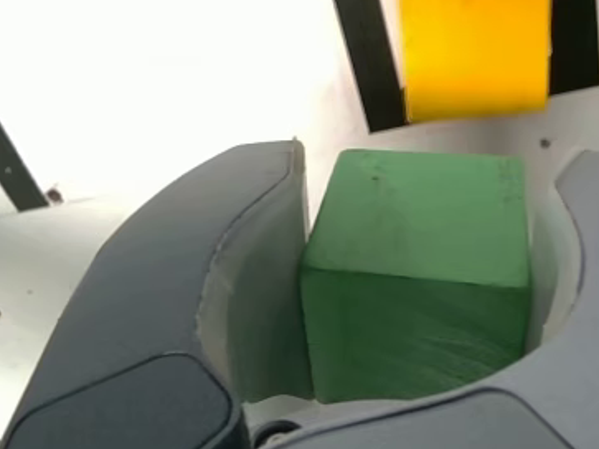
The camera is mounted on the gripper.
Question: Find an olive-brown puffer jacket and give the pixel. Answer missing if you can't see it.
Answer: missing

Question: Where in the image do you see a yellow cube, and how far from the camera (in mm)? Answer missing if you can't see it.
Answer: (477, 32), 173 millimetres

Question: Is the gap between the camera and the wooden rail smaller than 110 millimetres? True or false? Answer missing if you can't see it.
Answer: missing

